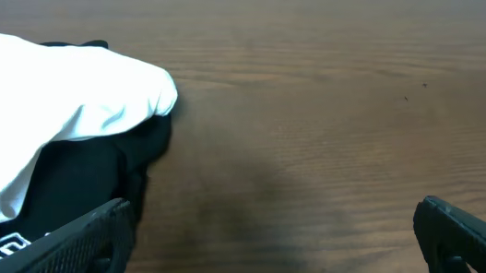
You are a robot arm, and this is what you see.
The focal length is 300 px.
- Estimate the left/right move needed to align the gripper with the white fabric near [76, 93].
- Close to 127 millimetres left.
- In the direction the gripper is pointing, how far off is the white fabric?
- 103 millimetres.
